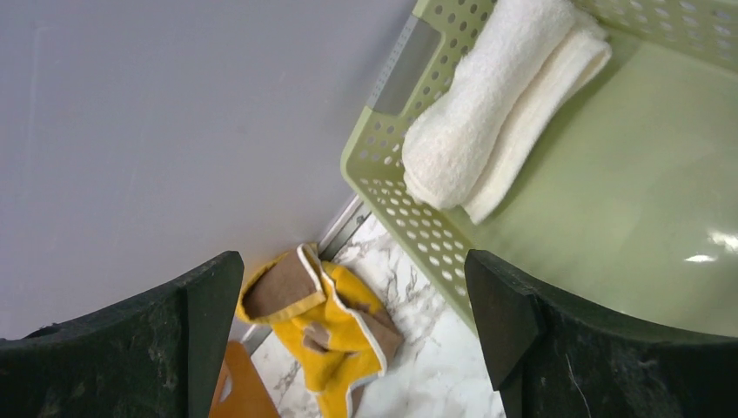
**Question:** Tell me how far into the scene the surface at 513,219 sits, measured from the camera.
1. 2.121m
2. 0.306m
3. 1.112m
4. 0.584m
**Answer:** 2

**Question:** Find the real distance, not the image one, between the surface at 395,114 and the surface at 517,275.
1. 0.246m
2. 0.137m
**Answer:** 1

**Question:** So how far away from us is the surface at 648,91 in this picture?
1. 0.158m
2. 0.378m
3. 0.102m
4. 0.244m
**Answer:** 4

